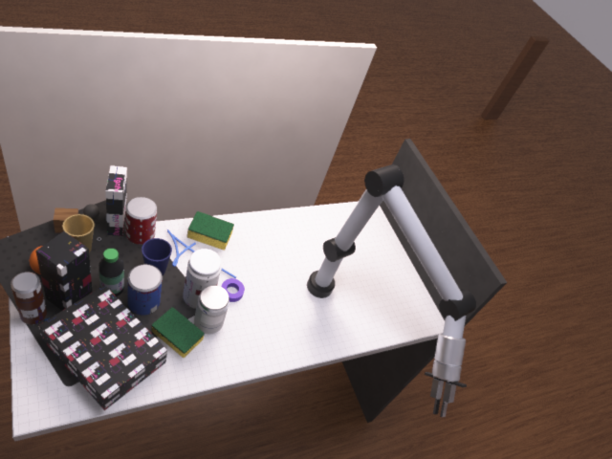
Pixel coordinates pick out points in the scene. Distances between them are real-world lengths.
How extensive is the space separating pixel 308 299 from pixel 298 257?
139 millimetres

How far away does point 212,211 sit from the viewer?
198.8cm

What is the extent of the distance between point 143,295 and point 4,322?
97.9cm

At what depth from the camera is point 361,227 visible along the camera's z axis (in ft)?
3.845

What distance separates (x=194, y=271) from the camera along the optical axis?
115.5 cm

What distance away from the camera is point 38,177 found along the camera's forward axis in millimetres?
1574

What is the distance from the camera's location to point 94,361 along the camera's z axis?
105.4cm

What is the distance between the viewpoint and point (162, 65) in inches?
55.98

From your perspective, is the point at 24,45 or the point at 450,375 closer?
the point at 450,375

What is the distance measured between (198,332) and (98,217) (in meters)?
0.438

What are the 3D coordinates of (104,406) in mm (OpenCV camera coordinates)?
(-409, 361, 1043)

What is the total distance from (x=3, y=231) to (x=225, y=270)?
1.207 metres

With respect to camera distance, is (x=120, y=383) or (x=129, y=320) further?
(x=129, y=320)

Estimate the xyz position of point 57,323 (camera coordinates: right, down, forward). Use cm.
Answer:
(-52.5, 19.9, 108.5)

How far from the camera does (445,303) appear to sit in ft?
3.761

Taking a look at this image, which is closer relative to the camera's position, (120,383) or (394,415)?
(120,383)

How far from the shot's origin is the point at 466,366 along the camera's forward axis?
7.212ft
